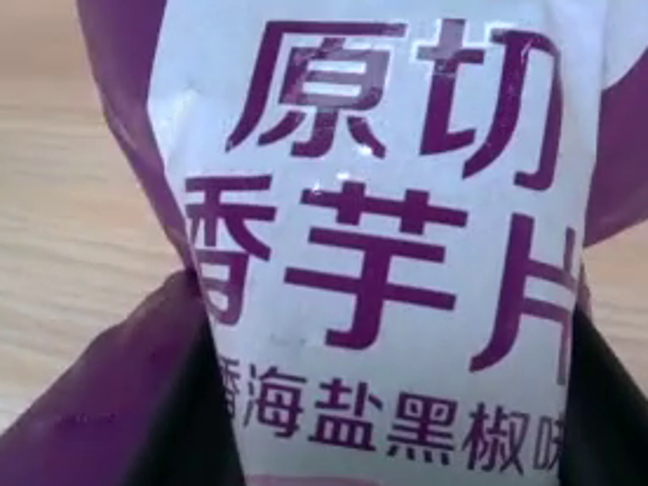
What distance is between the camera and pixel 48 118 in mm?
356

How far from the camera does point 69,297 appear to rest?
0.29 meters

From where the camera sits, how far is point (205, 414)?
0.09m

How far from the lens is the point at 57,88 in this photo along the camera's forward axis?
0.37 metres

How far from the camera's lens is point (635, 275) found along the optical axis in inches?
10.08

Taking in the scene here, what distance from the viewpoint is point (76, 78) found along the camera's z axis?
0.37m

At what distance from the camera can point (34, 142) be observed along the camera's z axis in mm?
349

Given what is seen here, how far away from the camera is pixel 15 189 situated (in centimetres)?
33.4

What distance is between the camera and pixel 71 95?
36.1 centimetres
